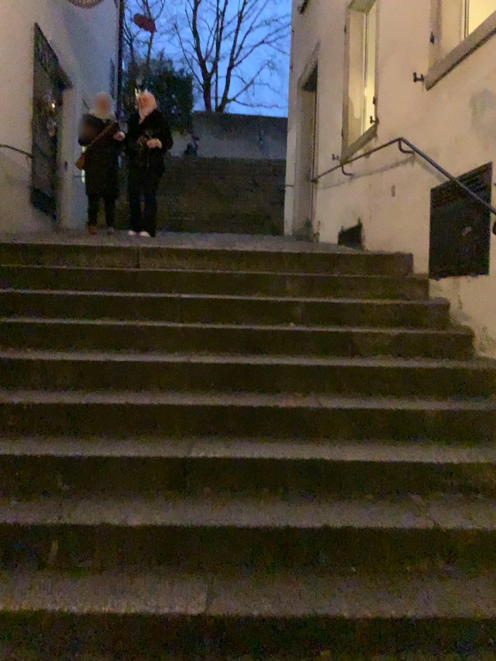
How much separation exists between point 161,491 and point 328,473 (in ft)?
2.36

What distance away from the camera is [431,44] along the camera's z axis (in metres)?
4.06

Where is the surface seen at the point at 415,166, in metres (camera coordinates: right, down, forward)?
(1.23, -1.20, 4.11)

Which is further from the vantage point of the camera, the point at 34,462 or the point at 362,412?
the point at 362,412

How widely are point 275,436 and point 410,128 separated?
2.83 meters

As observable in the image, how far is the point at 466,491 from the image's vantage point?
238 cm

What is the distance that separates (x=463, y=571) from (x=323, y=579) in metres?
0.53

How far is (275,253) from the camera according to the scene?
421 centimetres

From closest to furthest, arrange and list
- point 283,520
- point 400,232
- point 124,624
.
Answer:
point 124,624, point 283,520, point 400,232

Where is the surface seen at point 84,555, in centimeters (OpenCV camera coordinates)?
(-60, 83, 210)

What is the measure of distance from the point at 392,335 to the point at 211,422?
4.40 feet

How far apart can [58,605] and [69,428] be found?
95 centimetres

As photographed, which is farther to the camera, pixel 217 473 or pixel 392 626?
pixel 217 473

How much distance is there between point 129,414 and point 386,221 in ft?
9.55

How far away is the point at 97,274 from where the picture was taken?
12.7 ft

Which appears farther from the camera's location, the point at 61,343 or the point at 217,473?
the point at 61,343

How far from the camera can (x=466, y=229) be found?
3345 millimetres

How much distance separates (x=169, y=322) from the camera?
342 centimetres

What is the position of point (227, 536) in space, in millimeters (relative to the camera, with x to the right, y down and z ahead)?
(-77, 788, 2167)

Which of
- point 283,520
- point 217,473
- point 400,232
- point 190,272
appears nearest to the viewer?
point 283,520

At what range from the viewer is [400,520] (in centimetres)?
221

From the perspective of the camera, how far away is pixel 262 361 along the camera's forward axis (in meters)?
3.16

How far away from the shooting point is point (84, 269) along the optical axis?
12.9 ft
